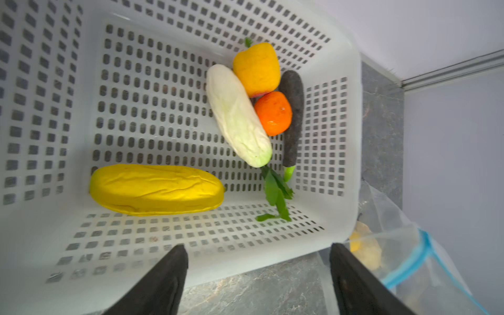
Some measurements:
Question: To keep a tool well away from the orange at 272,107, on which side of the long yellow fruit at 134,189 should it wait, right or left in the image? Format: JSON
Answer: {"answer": "left"}

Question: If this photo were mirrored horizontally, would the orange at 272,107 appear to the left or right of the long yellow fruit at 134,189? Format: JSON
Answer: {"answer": "left"}

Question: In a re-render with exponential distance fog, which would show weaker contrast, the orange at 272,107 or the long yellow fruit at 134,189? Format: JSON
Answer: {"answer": "the orange"}

